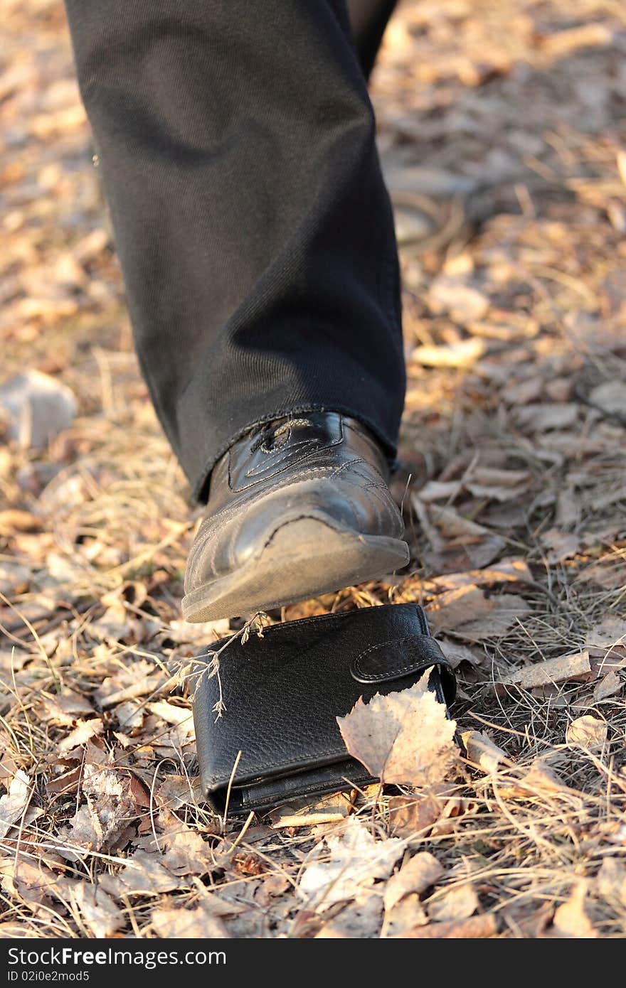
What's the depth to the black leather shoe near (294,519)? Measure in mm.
Around 621 mm
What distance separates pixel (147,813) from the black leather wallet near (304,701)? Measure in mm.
Around 93 mm
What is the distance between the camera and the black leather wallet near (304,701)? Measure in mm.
Around 665 mm
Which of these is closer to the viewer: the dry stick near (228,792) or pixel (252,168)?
The dry stick near (228,792)
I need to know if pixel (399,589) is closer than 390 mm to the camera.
No
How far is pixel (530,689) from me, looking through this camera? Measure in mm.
Around 695 mm
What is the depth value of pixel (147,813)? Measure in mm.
Around 670 mm
